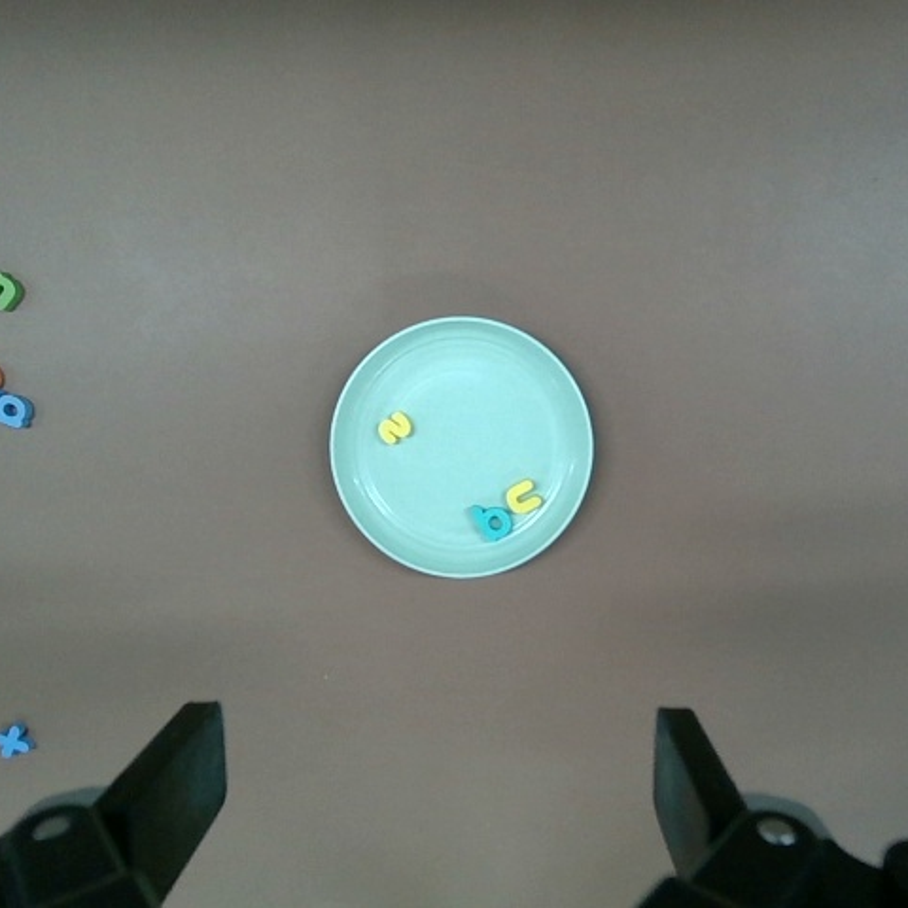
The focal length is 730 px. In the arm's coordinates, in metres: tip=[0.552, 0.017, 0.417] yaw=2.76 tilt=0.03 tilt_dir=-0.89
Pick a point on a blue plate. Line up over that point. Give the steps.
Blue plate: at (492, 405)
Spot straight below the gripper: (490, 479)
Error right in the image ≈ 0.003 m
Error up in the image ≈ 0.058 m
Image right, in the arm's axes = (cos(yaw), sin(yaw)) = (cos(2.76), sin(2.76)) = (-0.928, 0.372)
Image up, in the arm's axes = (-sin(yaw), cos(yaw)) = (-0.372, -0.928)
Move = error right × image right + error up × image up = 0.003 × (-0.928, 0.372) + 0.058 × (-0.372, -0.928) = (-0.024, -0.053) m
Target = tip + move = (0.552, 0.017) + (-0.024, -0.053) = (0.528, -0.036) m
Distance to move = √((-0.024)² + (-0.053)²) = 0.058 m
Lined up already (within 0.02 m)? 0.058 ≥ 0.02, so no
